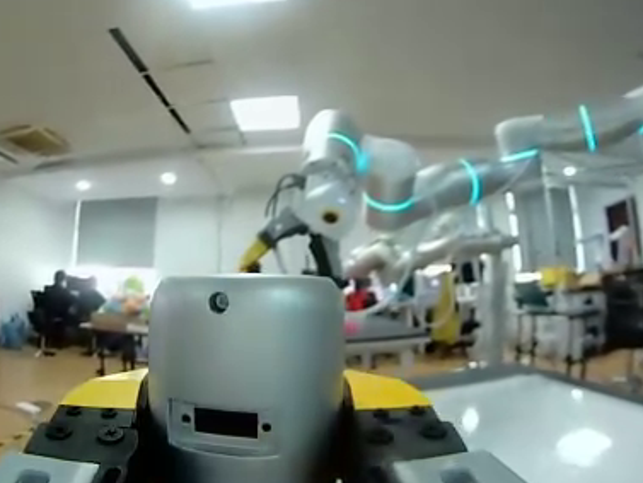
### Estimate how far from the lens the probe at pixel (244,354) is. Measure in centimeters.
7.5cm

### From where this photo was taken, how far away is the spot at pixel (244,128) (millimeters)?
3536mm

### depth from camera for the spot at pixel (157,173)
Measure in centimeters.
425.5cm

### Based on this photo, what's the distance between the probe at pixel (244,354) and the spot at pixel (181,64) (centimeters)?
282.7cm

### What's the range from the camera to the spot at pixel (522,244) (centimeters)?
503.2cm

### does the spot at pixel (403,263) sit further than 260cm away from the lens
no

